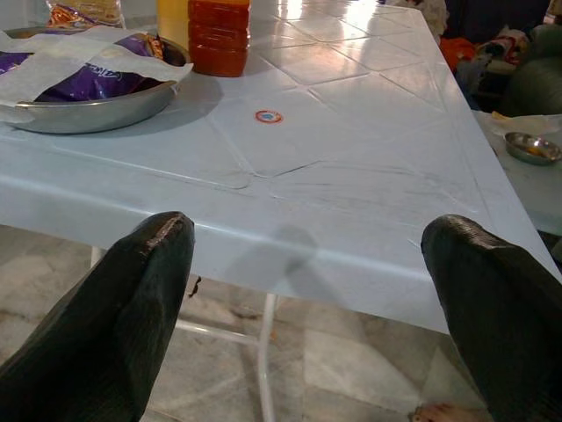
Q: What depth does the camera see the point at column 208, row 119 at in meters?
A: The point at column 208, row 119 appears at a camera distance of 0.282 m.
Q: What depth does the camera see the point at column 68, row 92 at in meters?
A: The point at column 68, row 92 appears at a camera distance of 0.234 m.
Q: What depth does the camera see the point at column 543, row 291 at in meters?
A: The point at column 543, row 291 appears at a camera distance of 0.062 m.
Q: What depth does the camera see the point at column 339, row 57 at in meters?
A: The point at column 339, row 57 appears at a camera distance of 0.464 m.
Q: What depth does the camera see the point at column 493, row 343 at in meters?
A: The point at column 493, row 343 appears at a camera distance of 0.071 m.
